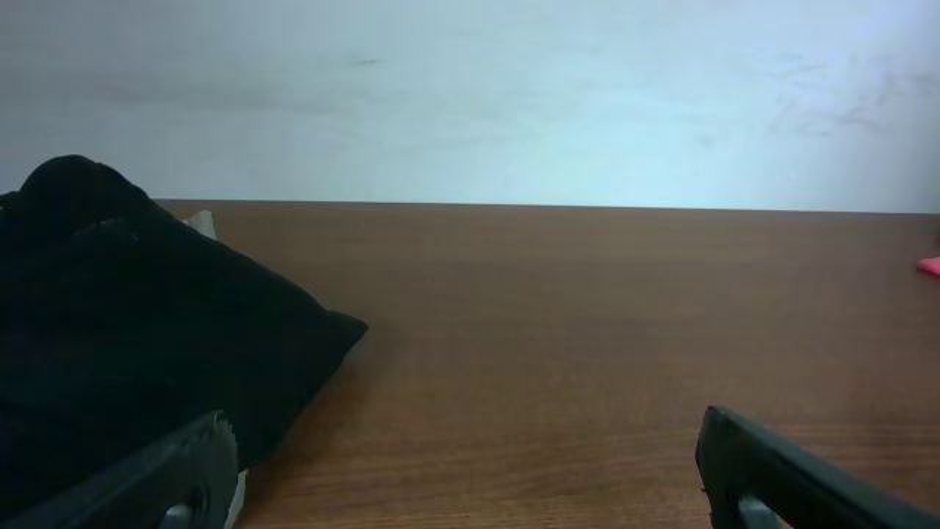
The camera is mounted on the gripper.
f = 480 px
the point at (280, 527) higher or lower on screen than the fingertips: lower
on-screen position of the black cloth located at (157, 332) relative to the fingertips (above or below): above
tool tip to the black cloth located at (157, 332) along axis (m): 0.157
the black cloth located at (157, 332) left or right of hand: left
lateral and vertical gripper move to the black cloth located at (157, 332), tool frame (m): left: 0.181; down: 0.083
